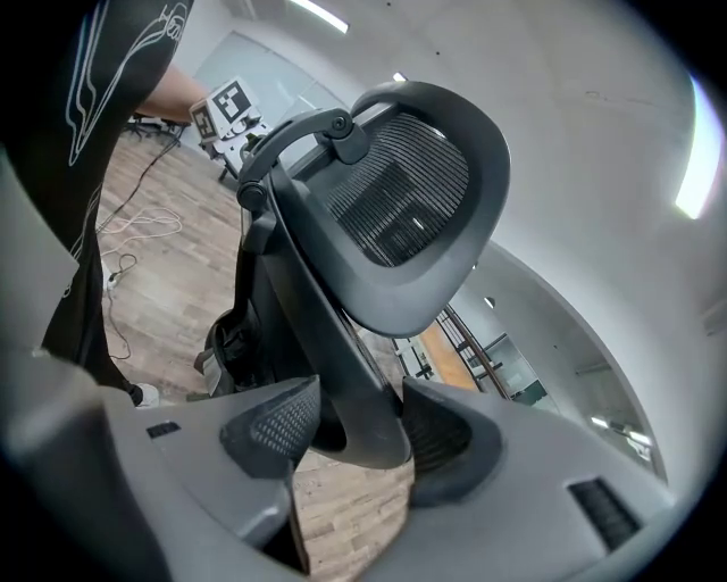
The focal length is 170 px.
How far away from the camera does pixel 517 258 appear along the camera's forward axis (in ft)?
5.905
